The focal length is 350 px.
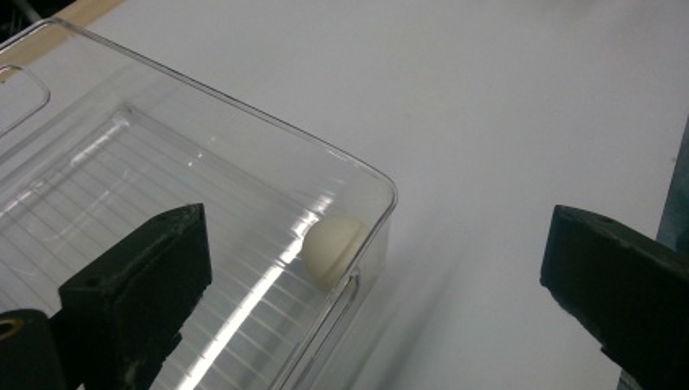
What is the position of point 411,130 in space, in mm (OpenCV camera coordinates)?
(50, -48, 264)

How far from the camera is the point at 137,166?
0.866 ft

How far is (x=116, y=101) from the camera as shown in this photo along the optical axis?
0.302 meters

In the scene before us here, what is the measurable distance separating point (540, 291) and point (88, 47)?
44.0 cm

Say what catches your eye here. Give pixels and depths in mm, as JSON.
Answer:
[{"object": "tray", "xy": [246, 147], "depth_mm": 268}, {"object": "smooth matt egg", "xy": [332, 244], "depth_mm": 184}]

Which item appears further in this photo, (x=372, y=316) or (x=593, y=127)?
(x=593, y=127)

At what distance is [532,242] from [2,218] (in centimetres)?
36.0

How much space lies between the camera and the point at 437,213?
0.228 metres

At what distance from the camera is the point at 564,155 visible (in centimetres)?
24.4

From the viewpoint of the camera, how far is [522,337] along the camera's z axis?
0.618 feet

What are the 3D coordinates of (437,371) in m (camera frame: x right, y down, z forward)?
(0.049, 0.092, 0.183)

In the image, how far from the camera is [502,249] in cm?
21.4

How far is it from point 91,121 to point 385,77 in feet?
0.814

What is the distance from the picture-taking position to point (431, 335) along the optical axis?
0.630 ft

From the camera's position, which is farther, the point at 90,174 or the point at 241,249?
the point at 90,174

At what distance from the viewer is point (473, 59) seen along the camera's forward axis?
0.298 meters

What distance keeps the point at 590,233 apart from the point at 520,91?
0.235 meters

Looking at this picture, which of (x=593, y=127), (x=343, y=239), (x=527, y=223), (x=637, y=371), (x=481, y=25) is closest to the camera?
(x=637, y=371)
